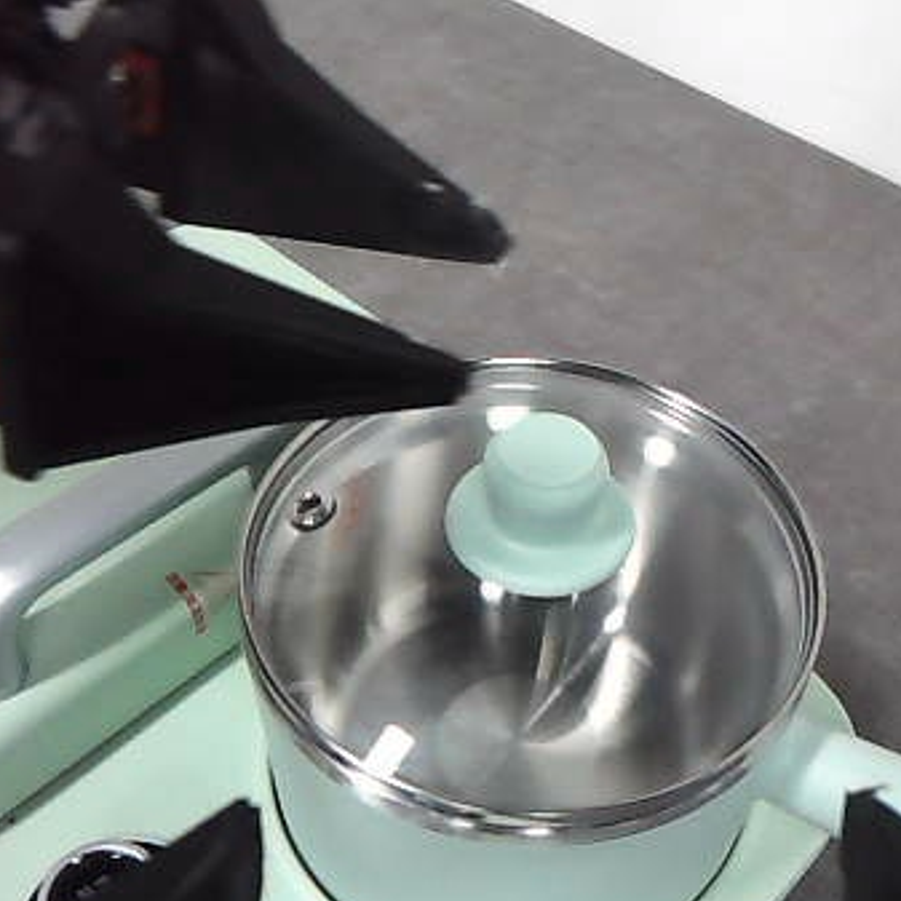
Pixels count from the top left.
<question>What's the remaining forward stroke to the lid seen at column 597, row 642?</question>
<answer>23.1 centimetres</answer>
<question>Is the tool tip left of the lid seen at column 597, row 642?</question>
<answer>yes</answer>
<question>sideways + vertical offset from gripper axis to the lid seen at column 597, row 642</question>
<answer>1.4 centimetres to the right, then 9.0 centimetres down</answer>
